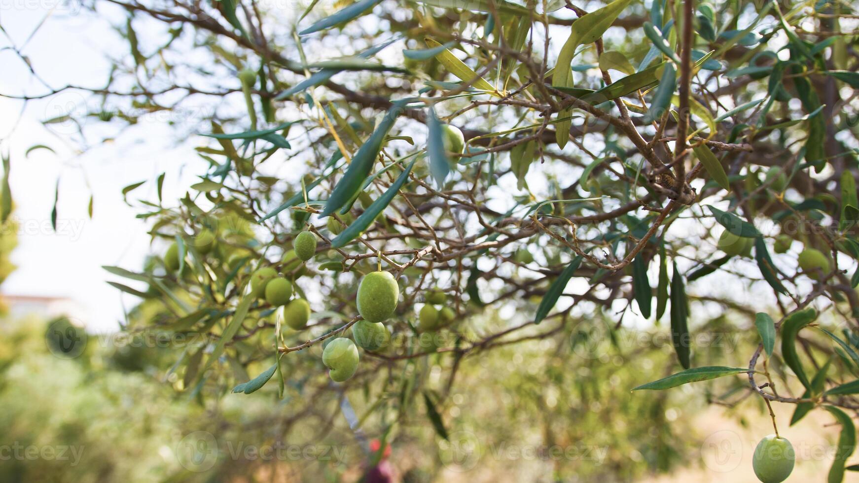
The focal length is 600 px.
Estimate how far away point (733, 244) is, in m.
0.38
